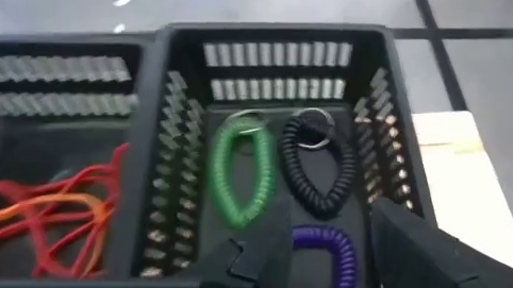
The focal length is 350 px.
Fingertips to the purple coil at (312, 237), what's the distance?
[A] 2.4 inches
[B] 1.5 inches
A
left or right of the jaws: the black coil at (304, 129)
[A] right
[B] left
B
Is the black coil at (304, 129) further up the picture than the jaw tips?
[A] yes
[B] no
A
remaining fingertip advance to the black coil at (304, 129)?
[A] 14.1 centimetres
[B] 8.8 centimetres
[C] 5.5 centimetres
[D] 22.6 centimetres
B
